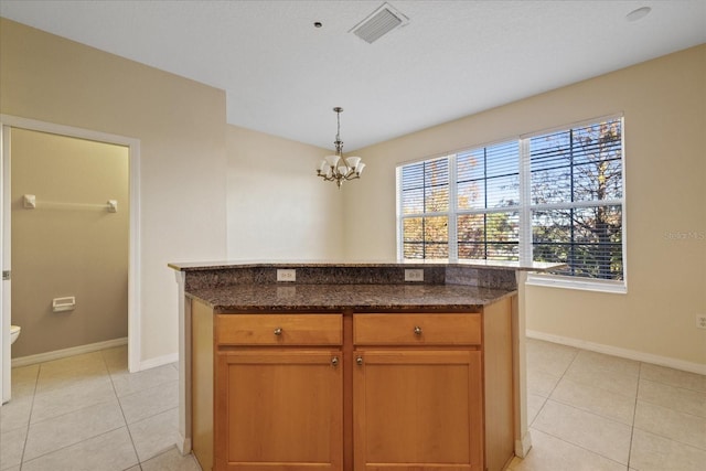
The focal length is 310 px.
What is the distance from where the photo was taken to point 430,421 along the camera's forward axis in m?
1.34

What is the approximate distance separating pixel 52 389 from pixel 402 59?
4061mm

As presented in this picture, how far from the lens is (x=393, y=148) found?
17.1 feet

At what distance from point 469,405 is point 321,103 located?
3.54 m

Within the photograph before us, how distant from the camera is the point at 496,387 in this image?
1.46 m

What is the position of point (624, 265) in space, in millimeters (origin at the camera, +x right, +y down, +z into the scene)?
(2676, 293, 3012)

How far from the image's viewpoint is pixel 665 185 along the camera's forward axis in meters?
2.77

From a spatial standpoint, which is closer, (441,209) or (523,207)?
(523,207)

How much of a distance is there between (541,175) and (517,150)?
43cm

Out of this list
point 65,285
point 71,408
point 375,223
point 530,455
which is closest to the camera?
point 530,455

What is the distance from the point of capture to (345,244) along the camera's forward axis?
19.7ft

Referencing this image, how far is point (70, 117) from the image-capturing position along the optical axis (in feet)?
8.30

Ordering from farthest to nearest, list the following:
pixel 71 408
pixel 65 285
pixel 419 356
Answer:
pixel 65 285 > pixel 71 408 > pixel 419 356

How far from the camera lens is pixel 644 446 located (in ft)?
5.64

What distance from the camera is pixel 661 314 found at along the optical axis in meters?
2.79

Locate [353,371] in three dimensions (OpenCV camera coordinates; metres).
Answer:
(0.00, 0.59, 1.34)

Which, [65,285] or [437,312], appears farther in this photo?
[65,285]

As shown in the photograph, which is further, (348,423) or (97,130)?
(97,130)

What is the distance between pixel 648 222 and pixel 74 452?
15.3ft

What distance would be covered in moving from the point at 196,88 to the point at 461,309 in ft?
11.2

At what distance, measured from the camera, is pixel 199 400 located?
5.14 ft

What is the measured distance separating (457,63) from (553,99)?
1.35 metres

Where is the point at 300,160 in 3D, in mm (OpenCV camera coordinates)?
(-922, -1320, 5383)
